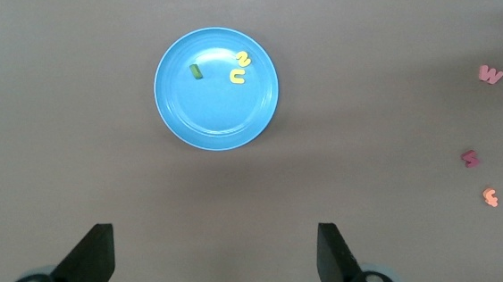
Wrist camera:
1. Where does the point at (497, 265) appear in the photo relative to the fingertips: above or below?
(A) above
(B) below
(B)
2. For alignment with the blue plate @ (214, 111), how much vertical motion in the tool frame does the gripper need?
up 0.7cm
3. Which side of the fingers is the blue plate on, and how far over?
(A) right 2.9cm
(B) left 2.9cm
(B)
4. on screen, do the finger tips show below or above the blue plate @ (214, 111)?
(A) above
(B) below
(B)
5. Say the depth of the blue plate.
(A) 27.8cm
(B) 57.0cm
(B)
